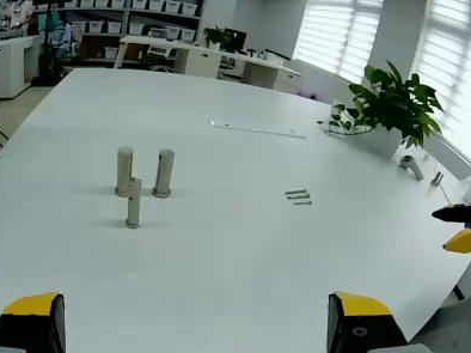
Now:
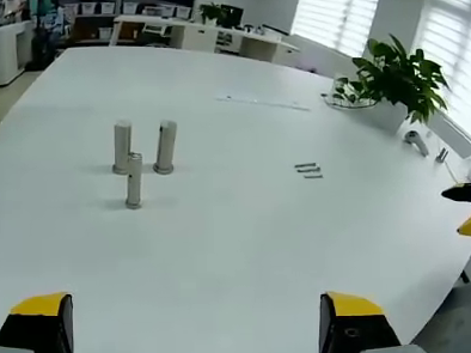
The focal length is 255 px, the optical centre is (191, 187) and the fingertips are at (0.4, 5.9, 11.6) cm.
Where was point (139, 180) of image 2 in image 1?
[138, 202]
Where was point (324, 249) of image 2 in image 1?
[312, 269]
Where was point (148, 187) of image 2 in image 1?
[147, 209]
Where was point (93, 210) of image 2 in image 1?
[94, 229]
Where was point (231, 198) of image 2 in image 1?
[224, 221]
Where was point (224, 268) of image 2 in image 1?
[215, 285]
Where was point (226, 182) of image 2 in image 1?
[220, 207]
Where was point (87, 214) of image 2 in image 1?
[89, 232]
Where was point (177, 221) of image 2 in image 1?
[172, 241]
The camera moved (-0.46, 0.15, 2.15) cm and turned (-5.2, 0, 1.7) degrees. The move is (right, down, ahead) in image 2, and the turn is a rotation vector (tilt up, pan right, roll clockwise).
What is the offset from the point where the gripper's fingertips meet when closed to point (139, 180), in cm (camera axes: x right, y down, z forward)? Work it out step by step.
Same point in image 1: (138, 202)
Lens distortion: small
Corrected for the turn = (138, 202) rotated by (5.2, 0, -1.7) degrees = (138, 180)
Parallax in x = 138 − 139 = -1 px, too small to triangulate
Estimated depth ≈ 24.6 cm
Right of the camera = (x − centre x) × depth ÷ focal length = (139 − 191) × 24.6 ÷ 255 = -5.0 cm
Down from the camera = (y − centre y) × depth ÷ focal length = (180 − 187) × 24.6 ÷ 255 = -0.7 cm
Offset = (right, down, depth) − fingertips = (-5.0, -0.7, 24.6) − (0.4, 5.9, 11.6) = (-5.4, -6.6, 13.0) cm
Between the fingers? no
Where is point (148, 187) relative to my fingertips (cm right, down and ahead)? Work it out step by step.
Same point in image 1: (147, 209)
Lens distortion: small
Corrected for the turn = (147, 209) rotated by (5.2, 0, -1.7) degrees = (147, 187)
Parallax in x = 147 − 148 = -1 px, too small to triangulate
Estimated depth ≈ 29.1 cm
Right of the camera = (x − centre x) × depth ÷ focal length = (148 − 191) × 29.1 ÷ 255 = -4.9 cm
Down from the camera = (y − centre y) × depth ÷ focal length = (187 − 187) × 29.1 ÷ 255 = 0.0 cm
Offset = (right, down, depth) − fingertips = (-4.9, 0.0, 29.1) − (0.4, 5.9, 11.6) = (-5.3, -5.9, 17.5) cm
Between the fingers? no
